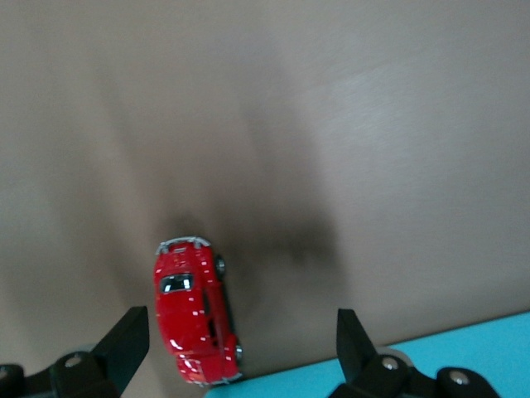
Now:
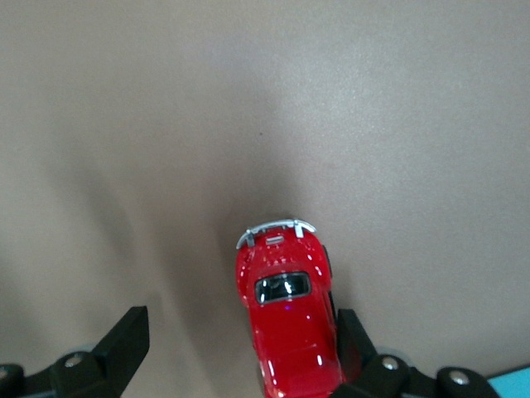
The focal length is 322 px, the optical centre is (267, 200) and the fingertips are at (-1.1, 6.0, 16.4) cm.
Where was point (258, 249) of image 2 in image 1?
[168, 255]
